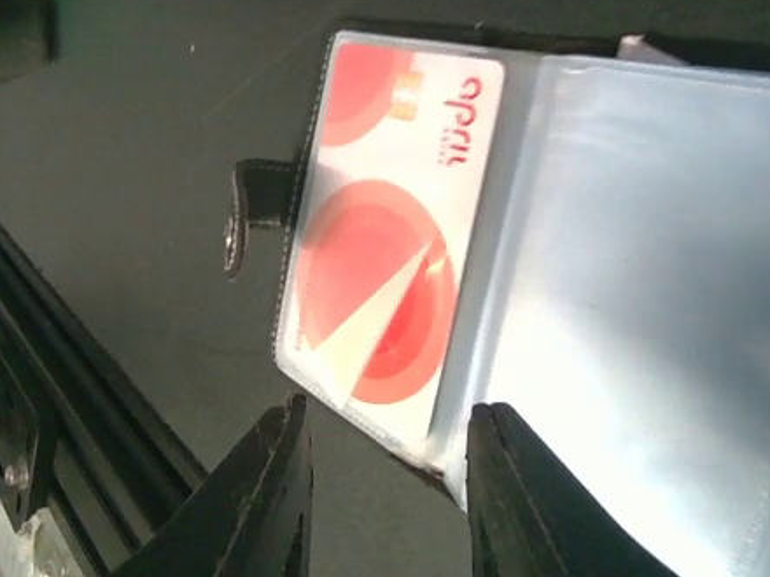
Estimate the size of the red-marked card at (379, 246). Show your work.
Actual size ≈ 9.1 cm
Endpoints: (344, 413), (421, 50)
Apparent size = sqrt((421 - 344)^2 + (413 - 50)^2) = 371 px
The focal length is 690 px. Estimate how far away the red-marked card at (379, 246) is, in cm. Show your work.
Distance = focal length * actual size / apparent size = 690 * 9.1 / 371 = 16.9 cm
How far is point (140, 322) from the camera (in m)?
0.277
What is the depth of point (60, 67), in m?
0.355
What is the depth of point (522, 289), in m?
0.136
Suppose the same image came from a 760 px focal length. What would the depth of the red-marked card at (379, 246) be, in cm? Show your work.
Distance = focal length * actual size / apparent size = 760 * 9.1 / 371 = 18.6 cm
